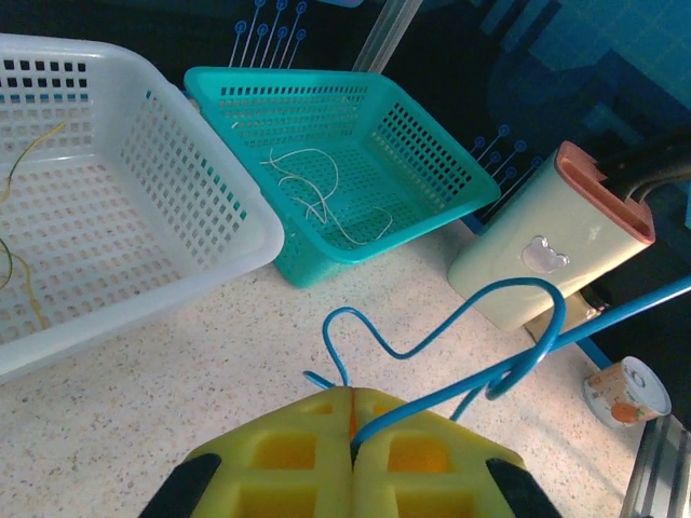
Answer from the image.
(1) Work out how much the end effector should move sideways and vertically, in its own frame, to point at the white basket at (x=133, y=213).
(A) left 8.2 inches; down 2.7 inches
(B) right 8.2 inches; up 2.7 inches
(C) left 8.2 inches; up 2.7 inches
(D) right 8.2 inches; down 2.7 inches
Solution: A
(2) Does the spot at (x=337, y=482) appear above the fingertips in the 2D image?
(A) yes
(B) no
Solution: B
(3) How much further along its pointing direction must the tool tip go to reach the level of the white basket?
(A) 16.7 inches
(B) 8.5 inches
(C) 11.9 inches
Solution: C
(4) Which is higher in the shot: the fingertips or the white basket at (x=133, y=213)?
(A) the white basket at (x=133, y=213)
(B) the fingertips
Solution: A
